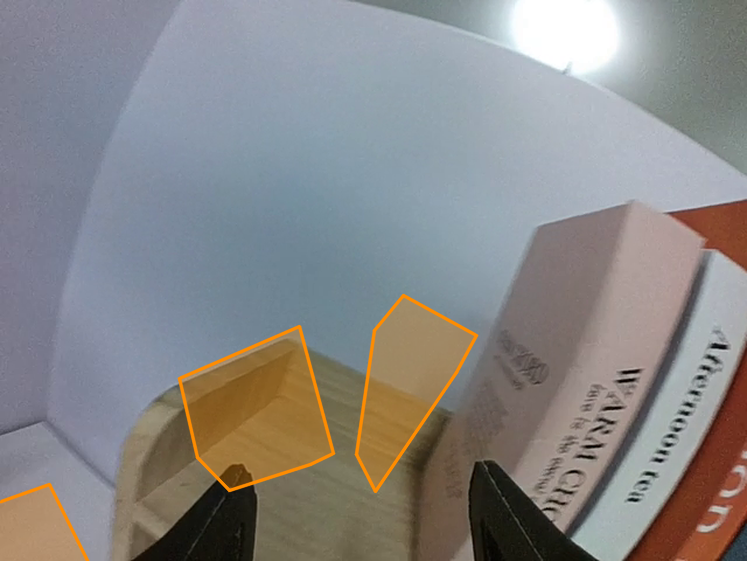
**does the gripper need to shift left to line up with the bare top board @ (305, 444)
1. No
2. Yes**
2.

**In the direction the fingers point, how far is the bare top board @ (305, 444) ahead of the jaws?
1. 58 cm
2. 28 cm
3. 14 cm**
3.

